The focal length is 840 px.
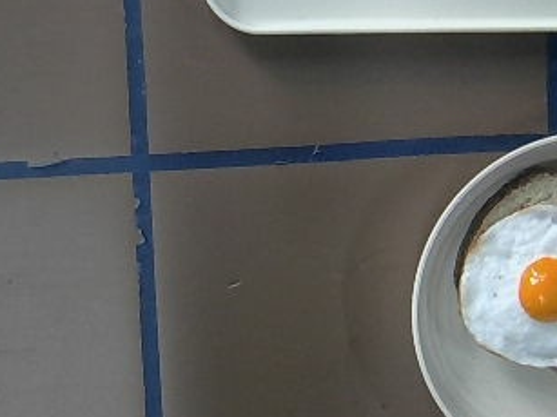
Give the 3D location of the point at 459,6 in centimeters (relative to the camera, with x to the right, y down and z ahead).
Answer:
(10.2, -11.4, 49.3)

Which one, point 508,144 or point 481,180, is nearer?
point 481,180

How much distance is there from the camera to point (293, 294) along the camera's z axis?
0.494 metres

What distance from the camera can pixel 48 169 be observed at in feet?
1.546

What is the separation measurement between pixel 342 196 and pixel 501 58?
120mm

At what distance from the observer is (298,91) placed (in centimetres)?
48.7

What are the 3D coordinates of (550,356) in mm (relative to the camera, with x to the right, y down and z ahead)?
(151, 83, 489)

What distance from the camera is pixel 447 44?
496mm

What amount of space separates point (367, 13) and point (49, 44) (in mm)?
180

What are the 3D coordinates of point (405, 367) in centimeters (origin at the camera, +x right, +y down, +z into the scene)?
(7.4, 9.4, 50.6)

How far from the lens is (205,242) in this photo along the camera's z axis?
48.6 cm

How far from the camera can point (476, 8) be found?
0.495 m

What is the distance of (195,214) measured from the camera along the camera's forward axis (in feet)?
1.587

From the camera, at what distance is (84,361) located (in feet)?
1.578

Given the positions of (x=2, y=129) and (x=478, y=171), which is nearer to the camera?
(x=2, y=129)

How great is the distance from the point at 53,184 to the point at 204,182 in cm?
8.6

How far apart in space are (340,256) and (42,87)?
19.7cm

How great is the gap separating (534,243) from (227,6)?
0.215 meters

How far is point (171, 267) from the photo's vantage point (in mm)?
484

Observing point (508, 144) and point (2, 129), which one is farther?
point (508, 144)

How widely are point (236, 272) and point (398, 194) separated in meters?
0.104
